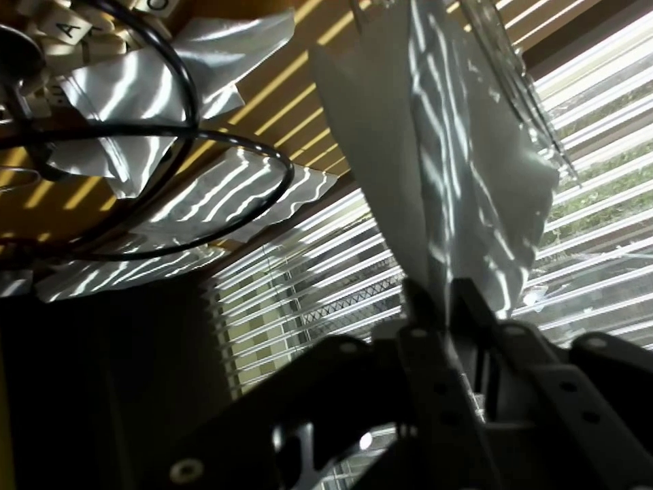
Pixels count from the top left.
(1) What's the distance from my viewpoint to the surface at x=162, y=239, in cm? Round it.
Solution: around 57 cm
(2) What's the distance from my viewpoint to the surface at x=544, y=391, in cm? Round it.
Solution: around 9 cm
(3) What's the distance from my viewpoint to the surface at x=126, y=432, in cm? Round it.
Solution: around 92 cm
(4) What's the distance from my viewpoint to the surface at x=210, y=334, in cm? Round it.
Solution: around 79 cm
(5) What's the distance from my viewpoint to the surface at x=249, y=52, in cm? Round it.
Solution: around 30 cm
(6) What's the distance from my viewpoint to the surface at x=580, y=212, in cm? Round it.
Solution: around 44 cm
